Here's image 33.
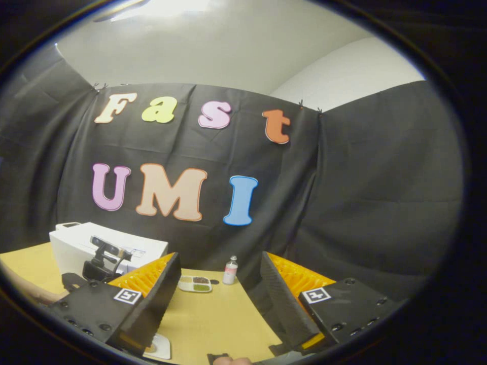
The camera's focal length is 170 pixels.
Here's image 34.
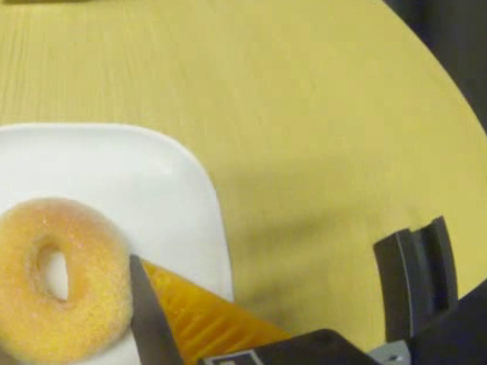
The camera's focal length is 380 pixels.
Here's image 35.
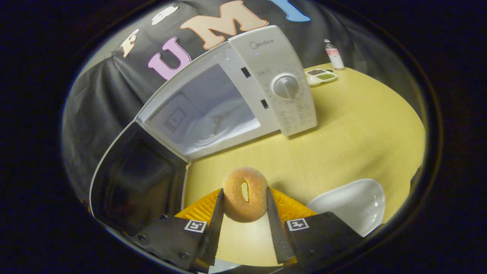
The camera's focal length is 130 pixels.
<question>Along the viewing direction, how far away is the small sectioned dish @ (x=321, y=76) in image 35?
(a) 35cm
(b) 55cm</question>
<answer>a</answer>
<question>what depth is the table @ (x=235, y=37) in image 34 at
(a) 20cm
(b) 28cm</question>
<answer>b</answer>
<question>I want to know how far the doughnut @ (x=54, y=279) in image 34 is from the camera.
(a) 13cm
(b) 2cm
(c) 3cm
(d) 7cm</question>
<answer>a</answer>
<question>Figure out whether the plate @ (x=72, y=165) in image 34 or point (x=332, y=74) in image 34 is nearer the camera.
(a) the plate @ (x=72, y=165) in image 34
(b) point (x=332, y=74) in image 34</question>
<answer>a</answer>
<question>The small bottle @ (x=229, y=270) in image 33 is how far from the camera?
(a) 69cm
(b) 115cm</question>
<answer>a</answer>
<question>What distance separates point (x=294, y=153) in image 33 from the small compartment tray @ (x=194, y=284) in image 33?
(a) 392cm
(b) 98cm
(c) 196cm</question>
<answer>b</answer>
